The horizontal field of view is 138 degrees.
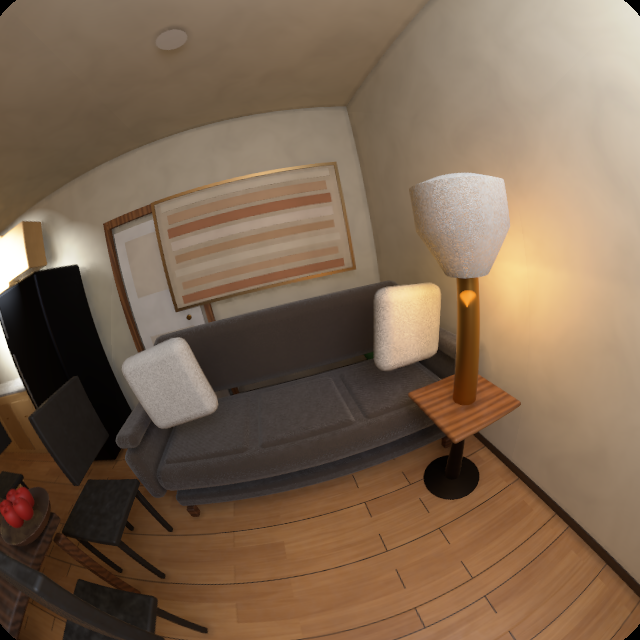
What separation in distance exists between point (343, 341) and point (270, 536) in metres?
1.376

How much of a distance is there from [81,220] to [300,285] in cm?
248.0

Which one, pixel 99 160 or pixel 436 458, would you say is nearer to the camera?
pixel 436 458

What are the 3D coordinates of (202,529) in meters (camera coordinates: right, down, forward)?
(-0.723, 1.289, 1.167)

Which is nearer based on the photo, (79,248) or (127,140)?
(127,140)

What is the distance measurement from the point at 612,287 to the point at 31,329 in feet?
11.633

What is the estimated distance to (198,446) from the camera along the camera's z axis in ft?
4.280

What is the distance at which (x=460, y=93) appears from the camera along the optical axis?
2.850ft

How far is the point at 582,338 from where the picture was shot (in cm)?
68.9

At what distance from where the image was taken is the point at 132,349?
90.58 inches

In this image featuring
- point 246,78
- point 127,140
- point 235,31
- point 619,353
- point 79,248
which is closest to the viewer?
point 619,353

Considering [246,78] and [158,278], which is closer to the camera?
[246,78]

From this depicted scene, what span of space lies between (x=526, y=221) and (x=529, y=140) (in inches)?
14.19

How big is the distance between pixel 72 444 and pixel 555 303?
2.325m

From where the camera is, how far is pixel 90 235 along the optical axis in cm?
189.8

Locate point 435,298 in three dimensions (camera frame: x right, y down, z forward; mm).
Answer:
(618, -115, 1331)

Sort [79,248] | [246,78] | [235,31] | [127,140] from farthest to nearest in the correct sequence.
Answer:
1. [79,248]
2. [127,140]
3. [246,78]
4. [235,31]

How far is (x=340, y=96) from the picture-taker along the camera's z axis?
6.182 ft

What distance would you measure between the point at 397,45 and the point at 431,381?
2.284m

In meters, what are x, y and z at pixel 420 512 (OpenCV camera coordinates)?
(0.551, 1.055, 1.120)

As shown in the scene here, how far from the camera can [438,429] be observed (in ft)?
4.759

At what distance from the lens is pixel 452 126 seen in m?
1.044

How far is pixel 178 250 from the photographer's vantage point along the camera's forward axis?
2.108 m
